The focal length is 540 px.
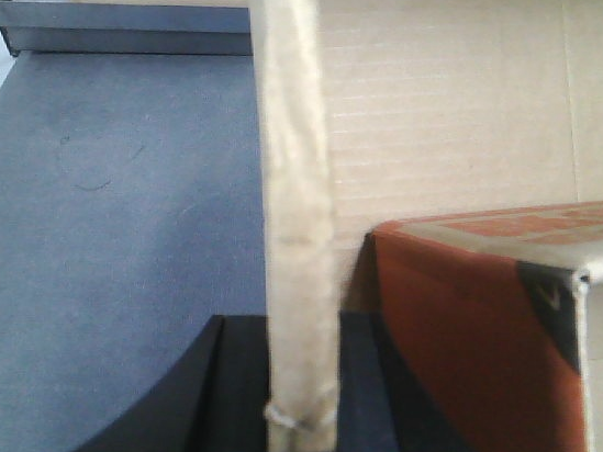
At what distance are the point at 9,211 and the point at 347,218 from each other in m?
0.51

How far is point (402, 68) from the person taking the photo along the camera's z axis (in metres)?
0.26

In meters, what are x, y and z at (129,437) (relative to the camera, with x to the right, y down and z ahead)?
(-0.022, 0.027, 0.072)

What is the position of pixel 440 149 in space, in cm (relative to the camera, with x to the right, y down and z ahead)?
(6.7, -3.7, 26.2)

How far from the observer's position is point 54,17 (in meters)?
0.73

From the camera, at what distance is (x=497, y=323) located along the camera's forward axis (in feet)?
0.45

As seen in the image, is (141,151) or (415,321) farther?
(141,151)

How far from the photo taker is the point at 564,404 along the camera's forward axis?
118 millimetres

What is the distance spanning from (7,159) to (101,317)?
26.9cm

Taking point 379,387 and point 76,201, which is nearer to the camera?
point 379,387

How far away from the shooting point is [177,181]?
0.66 meters

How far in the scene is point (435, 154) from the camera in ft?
0.86

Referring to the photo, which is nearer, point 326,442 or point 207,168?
point 326,442

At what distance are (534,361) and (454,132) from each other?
0.519 feet

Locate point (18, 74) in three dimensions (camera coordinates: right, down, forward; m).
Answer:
(-0.405, -0.218, 0.759)

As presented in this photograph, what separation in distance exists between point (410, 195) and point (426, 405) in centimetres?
18.8

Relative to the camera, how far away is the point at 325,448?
7.8 cm

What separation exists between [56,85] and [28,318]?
36.6 centimetres

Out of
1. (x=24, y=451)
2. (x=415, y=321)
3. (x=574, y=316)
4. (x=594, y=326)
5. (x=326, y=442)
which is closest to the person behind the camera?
(x=326, y=442)

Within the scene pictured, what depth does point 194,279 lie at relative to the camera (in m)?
0.58

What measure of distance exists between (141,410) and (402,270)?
0.420 feet

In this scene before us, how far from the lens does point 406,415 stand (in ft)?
0.25

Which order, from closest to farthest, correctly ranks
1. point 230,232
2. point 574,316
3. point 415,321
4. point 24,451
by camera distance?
1. point 574,316
2. point 415,321
3. point 24,451
4. point 230,232
